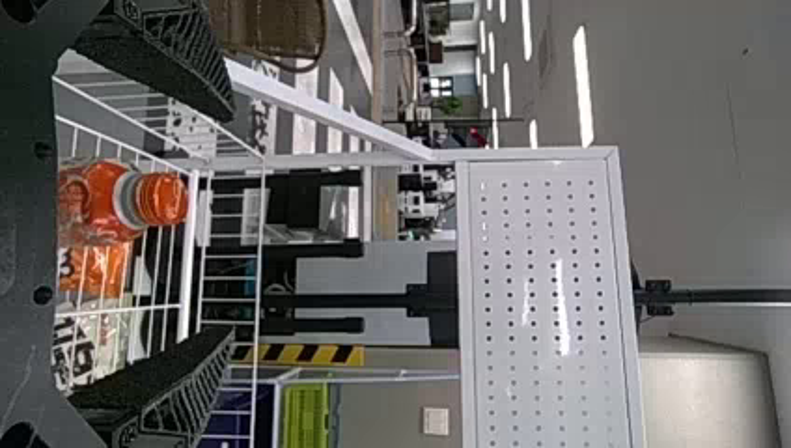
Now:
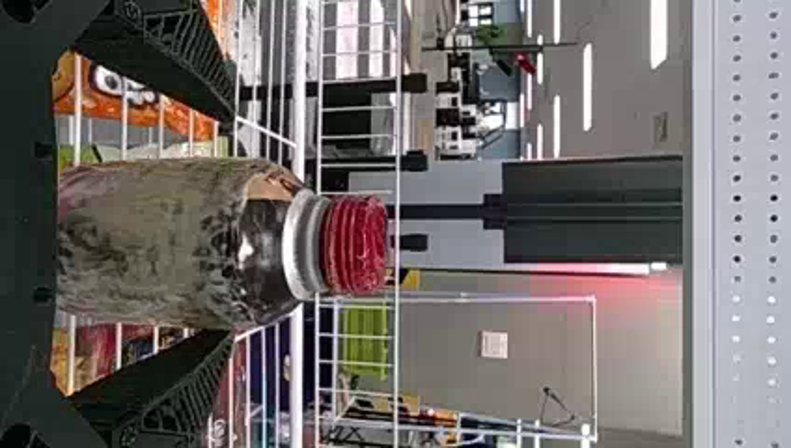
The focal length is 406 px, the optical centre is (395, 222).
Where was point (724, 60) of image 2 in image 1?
[478, 256]
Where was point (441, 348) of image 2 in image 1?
[384, 425]
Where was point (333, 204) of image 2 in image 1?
moved
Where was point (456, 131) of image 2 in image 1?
[418, 196]
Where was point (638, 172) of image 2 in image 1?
hidden
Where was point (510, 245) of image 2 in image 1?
[433, 330]
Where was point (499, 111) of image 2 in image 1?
hidden
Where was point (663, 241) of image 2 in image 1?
hidden
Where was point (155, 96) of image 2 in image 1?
[70, 270]
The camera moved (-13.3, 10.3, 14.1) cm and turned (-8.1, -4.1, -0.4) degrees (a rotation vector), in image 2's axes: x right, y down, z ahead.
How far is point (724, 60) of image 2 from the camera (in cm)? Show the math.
Match in image 1: (478, 256)
Lens distortion: small
Corrected for the turn = (478, 256) rotated by (8.1, 4.1, 0.4) degrees = (509, 199)
Disparity in x = 509 - 724 = -215 px
Pixels from centre = 509 - 395 = 114 px
Depth = (focal length * move right - pixels from centre * move ahead) / disparity = (406 * (-13.3) - 114 * 14.1) / (-215) = (-5399.8 - 1607.4) / (-215) = -7007.2 / (-215) = 32.6 cm
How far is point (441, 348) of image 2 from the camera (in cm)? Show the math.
Match in image 1: (384, 425)
Lens distortion: small
Corrected for the turn = (384, 425) rotated by (8.1, 4.1, 0.4) degrees = (412, 358)
Disparity in x = 412 - 441 = -29 px
Pixels from centre = 412 - 395 = 17 px
Depth = (focal length * move right - pixels from centre * move ahead) / disparity = (406 * (-13.3) - 17 * 14.1) / (-29) = (-5399.8 - 239.7) / (-29) = -5639.5 / (-29) = 194.5 cm
